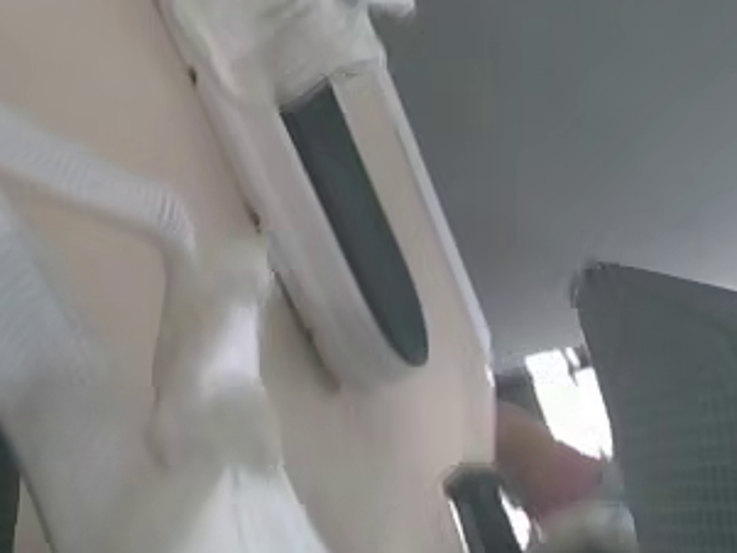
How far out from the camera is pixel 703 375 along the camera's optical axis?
0.083 metres

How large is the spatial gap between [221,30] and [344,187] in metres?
0.078

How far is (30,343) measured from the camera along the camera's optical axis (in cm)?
7.5

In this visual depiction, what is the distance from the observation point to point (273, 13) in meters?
0.302

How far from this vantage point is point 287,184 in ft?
1.050

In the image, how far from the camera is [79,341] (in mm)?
79

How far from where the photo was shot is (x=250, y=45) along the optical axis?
306 millimetres

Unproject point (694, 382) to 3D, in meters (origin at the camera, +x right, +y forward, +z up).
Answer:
(0.026, 0.084, -0.009)

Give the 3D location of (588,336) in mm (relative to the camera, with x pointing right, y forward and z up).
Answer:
(22, 103, -6)

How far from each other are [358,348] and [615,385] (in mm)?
241

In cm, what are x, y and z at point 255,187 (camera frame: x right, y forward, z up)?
(-3.8, 32.0, 3.0)

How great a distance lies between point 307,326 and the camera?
0.338 metres

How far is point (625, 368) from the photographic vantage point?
0.314 ft

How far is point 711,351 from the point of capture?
82mm
